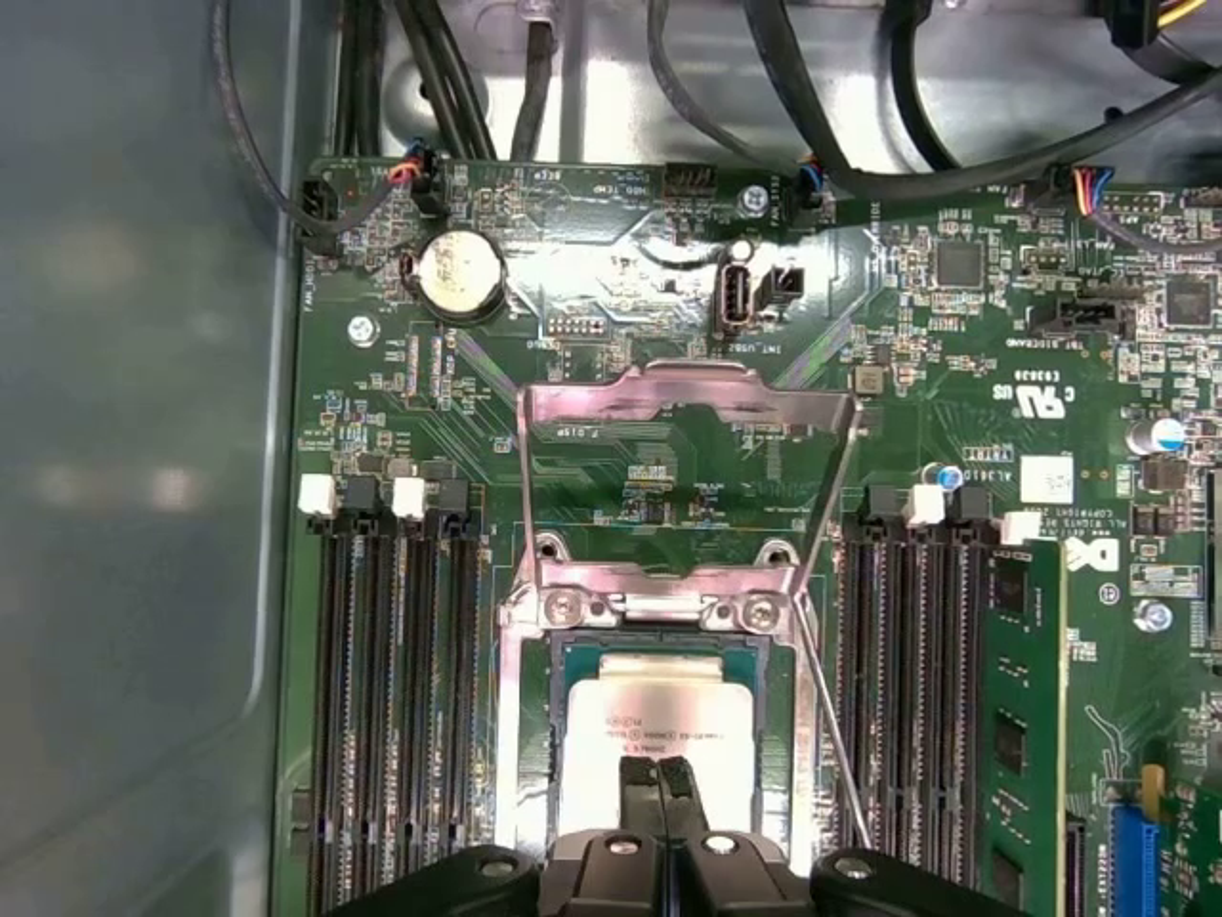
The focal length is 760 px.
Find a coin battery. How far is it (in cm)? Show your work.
Position in the image: (461, 274)
Endpoints: (460, 230), (460, 323)
Span in pixels = 323 − 230 = 93 px
Real span ≈ 2.3 cm
Depth = focal length × real span / span in pixels = 760 × 2.3 / 93 = 18.8 cm
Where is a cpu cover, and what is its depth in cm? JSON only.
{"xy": [673, 379], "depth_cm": 12.5}
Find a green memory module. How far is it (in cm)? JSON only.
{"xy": [1022, 726], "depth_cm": 16.0}
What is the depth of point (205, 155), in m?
0.15
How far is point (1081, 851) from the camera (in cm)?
17.1
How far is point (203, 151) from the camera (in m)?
0.15
